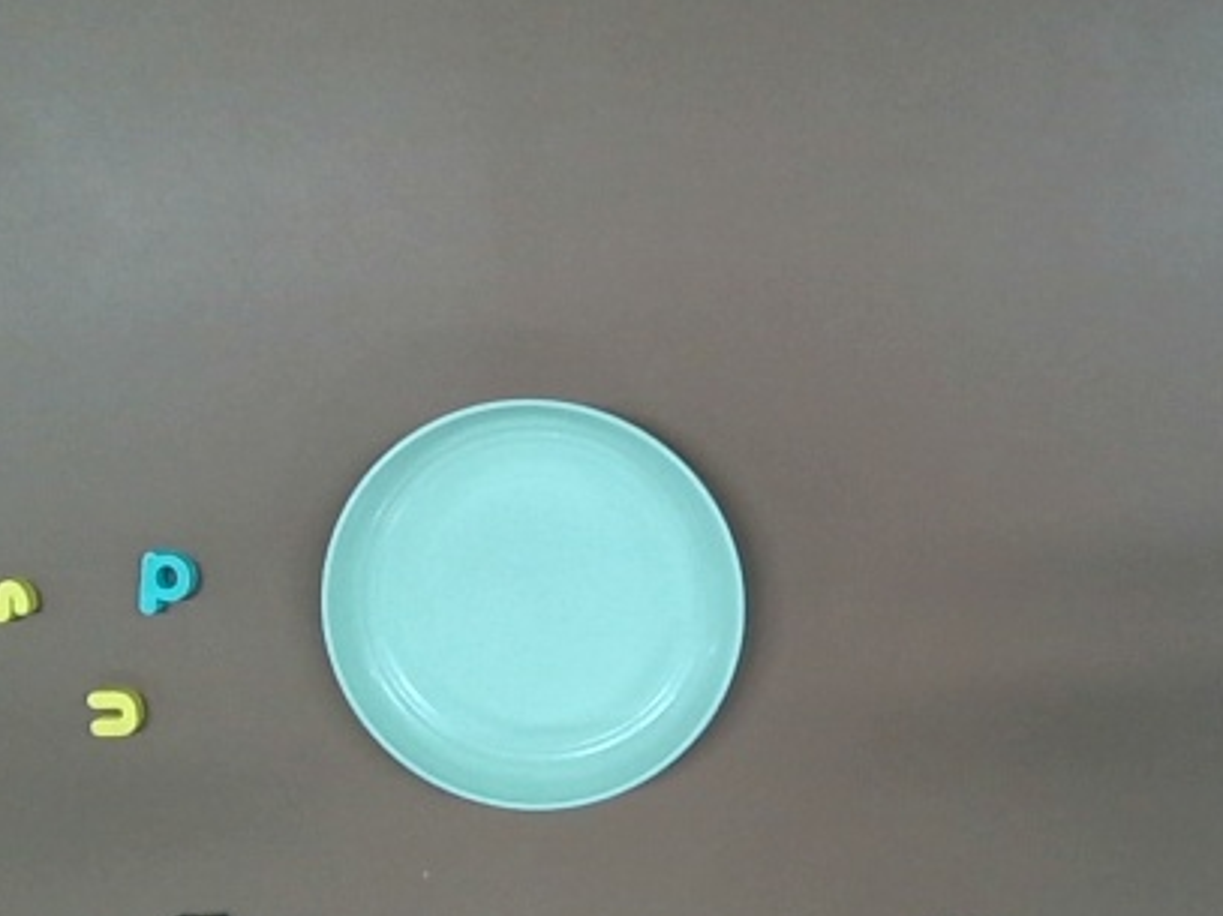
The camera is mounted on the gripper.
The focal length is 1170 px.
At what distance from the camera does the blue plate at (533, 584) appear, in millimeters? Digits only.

565

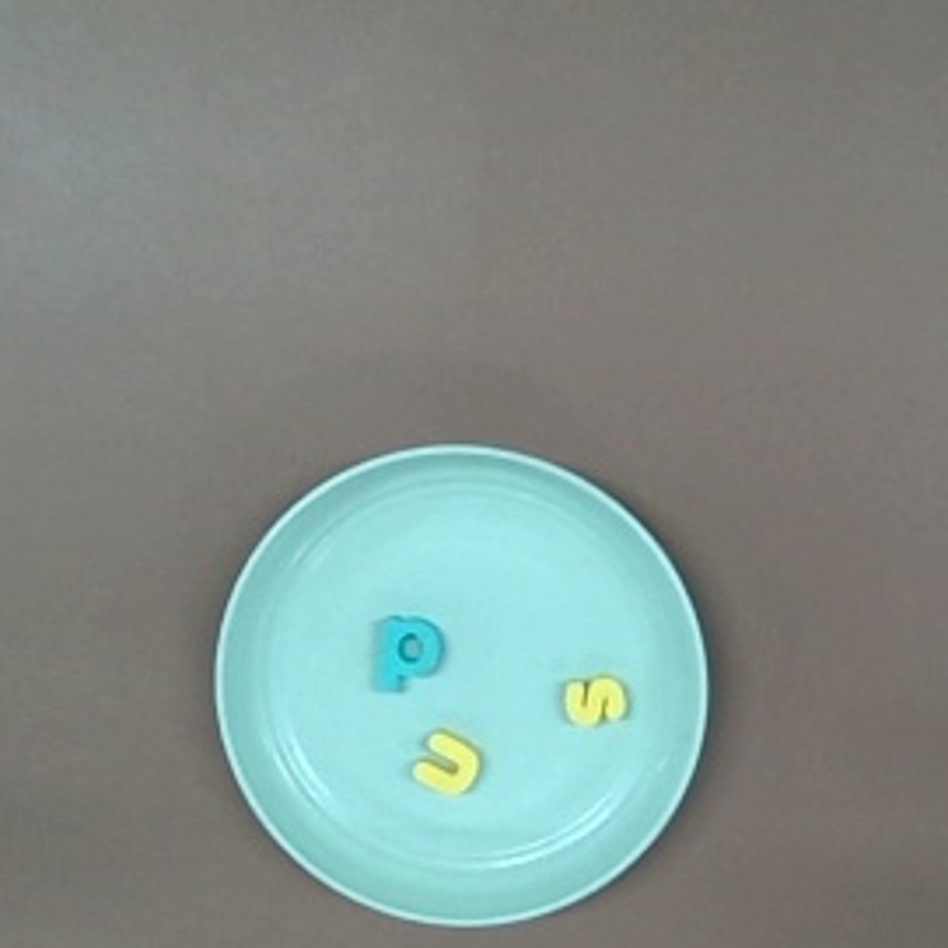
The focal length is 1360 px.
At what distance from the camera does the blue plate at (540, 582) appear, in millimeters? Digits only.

556

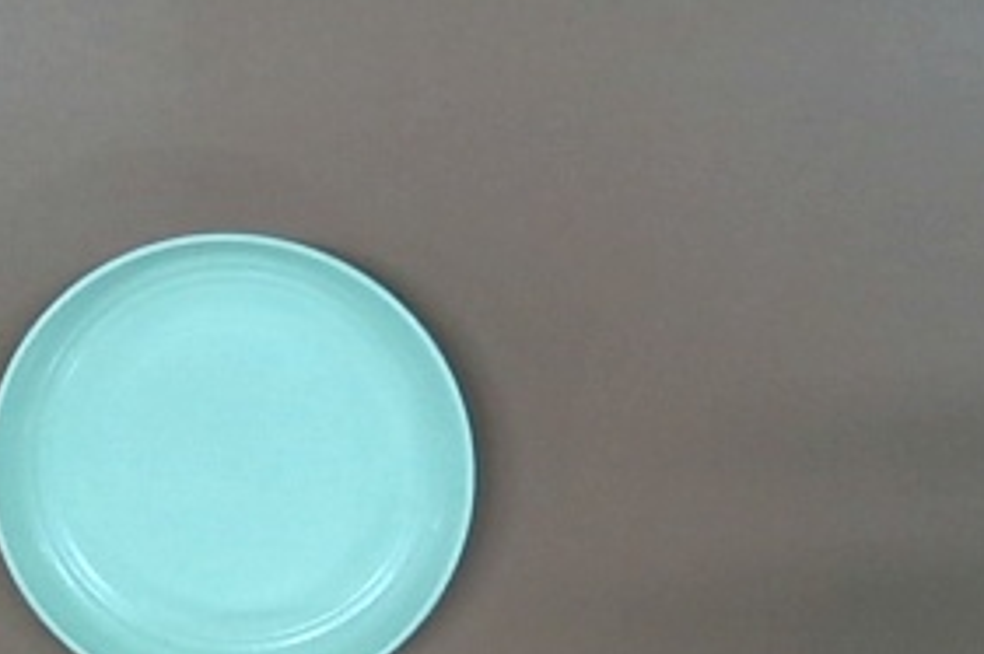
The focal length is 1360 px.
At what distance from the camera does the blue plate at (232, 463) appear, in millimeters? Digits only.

570

